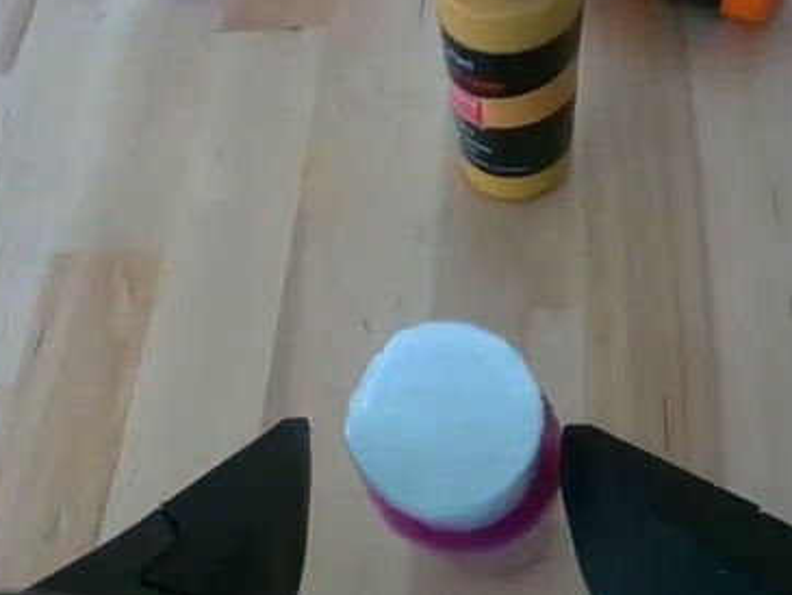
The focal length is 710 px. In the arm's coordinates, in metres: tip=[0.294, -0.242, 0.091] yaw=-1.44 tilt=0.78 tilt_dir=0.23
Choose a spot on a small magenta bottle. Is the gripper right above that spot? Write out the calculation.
Small magenta bottle: pixel (452, 452)
Where the gripper would land: (437, 450)
Error right in the image ≈ 0.002 m
Error up in the image ≈ -0.004 m
Image right, in the arm's axes = (cos(yaw), sin(yaw)) = (cos(-1.44), sin(-1.44)) = (0.130, -0.991)
Image up, in the arm's axes = (-sin(yaw), cos(yaw)) = (0.991, 0.130)
Move = error right × image right + error up × image up = 0.002 × (0.130, -0.991) + (-0.004) × (0.991, 0.130) = (-0.004, -0.003) m
Goal = tip + move = (0.294, -0.242) + (-0.004, -0.003) = (0.290, -0.245) m
Distance to move = √((-0.004)² + (-0.003)²) = 0.005 m
Lined up (within 0.02 m)? 0.005 < 0.02, so yes
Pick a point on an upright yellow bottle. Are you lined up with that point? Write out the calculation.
Upright yellow bottle: pixel (508, 66)
Where the gripper would land: (437, 450)
Error right in the image ≈ 0.020 m
Error up in the image ≈ 0.094 m
Image right, in the arm's axes = (cos(yaw), sin(yaw)) = (cos(-1.44), sin(-1.44)) = (0.130, -0.991)
Image up, in the arm's axes = (-sin(yaw), cos(yaw)) = (0.991, 0.130)
Move = error right × image right + error up × image up = 0.020 × (0.130, -0.991) + 0.094 × (0.991, 0.130) = (0.096, -0.008) m
Goal = tip + move = (0.294, -0.242) + (0.096, -0.008) = (0.390, -0.250) m
Distance to move = √(0.096² + (-0.008)²) = 0.096 m
Lined up (within 0.02 m)? 0.096 ≥ 0.02, so no
